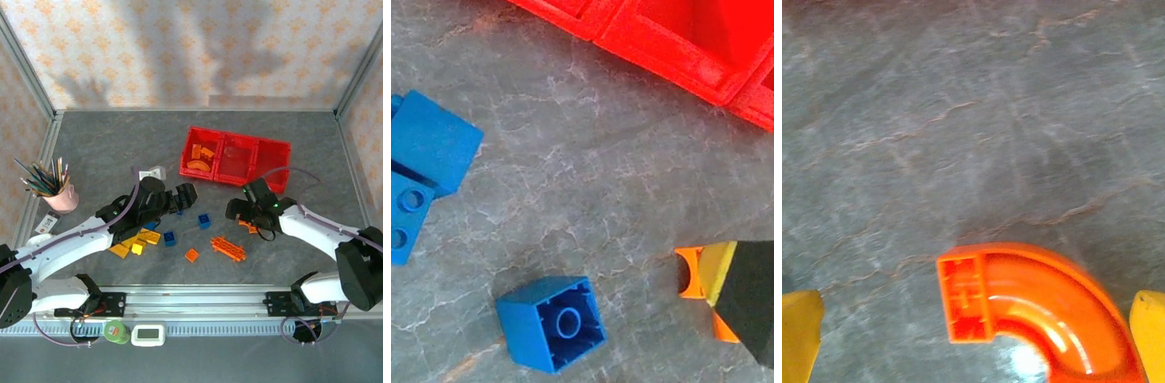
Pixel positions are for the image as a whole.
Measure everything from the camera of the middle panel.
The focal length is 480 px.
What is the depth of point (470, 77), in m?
0.26
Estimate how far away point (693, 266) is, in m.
0.32
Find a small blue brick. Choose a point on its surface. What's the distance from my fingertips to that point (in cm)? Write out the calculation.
Where the fingertips would meet: at (612, 298), depth ≈ 9.4 cm
Small blue brick: at (551, 321), depth ≈ 21.5 cm
Ahead = object depth − fingertip depth = 21.5 − 9.4 = 12.1 cm
Right of the fingertips ≈ -2.6 cm
Down from the fingertips ≈ 5.6 cm
Distance = √(ahead² + right² + down²) = √(12.1² + (-2.6)² + 5.6²) = 13.6 cm
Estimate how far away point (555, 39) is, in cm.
30.3
